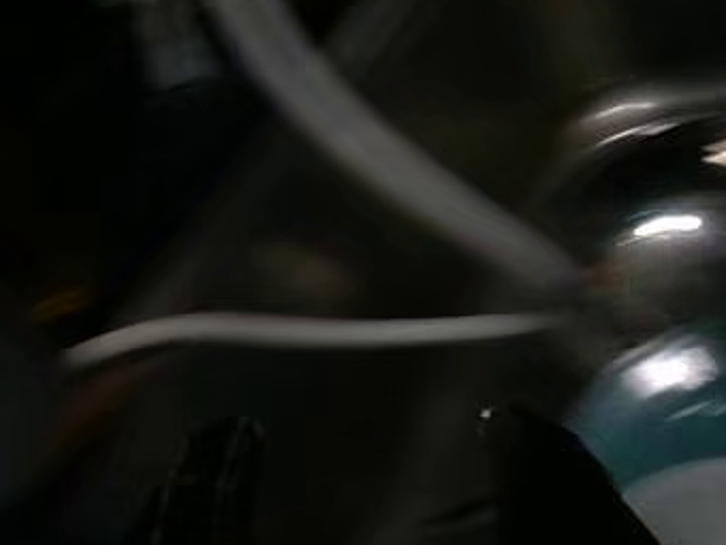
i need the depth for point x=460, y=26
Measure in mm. 531
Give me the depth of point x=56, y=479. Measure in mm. 337
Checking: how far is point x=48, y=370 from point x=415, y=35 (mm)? 284
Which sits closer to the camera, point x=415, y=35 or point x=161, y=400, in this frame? point x=161, y=400
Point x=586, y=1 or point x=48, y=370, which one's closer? point x=48, y=370
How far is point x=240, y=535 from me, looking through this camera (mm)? 86
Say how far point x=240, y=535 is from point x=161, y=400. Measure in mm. 296
